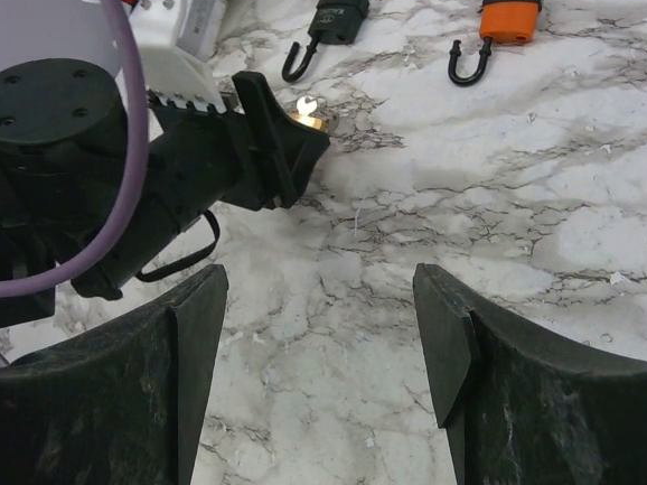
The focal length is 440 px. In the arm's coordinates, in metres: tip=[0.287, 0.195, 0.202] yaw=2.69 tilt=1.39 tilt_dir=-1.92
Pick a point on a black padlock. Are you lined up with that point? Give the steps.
Black padlock: at (341, 14)
Going straight down, the gripper lands at: (462, 357)
Offset right in the image ≈ -0.066 m
Offset up in the image ≈ 0.339 m
Image right, in the arm's axes = (cos(yaw), sin(yaw)) = (cos(2.69), sin(2.69)) = (-0.900, 0.436)
Image up, in the arm's axes = (-sin(yaw), cos(yaw)) = (-0.436, -0.900)
Move = offset right × image right + offset up × image up = -0.066 × (-0.900, 0.436) + 0.339 × (-0.436, -0.900) = (-0.088, -0.334) m
Target = tip + move = (0.287, 0.195) + (-0.088, -0.334) = (0.199, -0.139) m
Length of the move = √((-0.088)² + (-0.334)²) = 0.345 m
Lined up (within 0.02 m)? 0.345 ≥ 0.02, so no
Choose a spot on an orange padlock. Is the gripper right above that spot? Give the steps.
Orange padlock: at (510, 2)
Going straight down, the gripper lands at: (462, 357)
Offset right in the image ≈ 0.086 m
Offset up in the image ≈ 0.262 m
Image right, in the arm's axes = (cos(yaw), sin(yaw)) = (cos(2.69), sin(2.69)) = (-0.900, 0.436)
Image up, in the arm's axes = (-sin(yaw), cos(yaw)) = (-0.436, -0.900)
Move = offset right × image right + offset up × image up = 0.086 × (-0.900, 0.436) + 0.262 × (-0.436, -0.900) = (-0.192, -0.198) m
Target = tip + move = (0.287, 0.195) + (-0.192, -0.198) = (0.095, -0.003) m
Length of the move = √((-0.192)² + (-0.198)²) = 0.276 m
Lined up (within 0.02 m)? 0.276 ≥ 0.02, so no
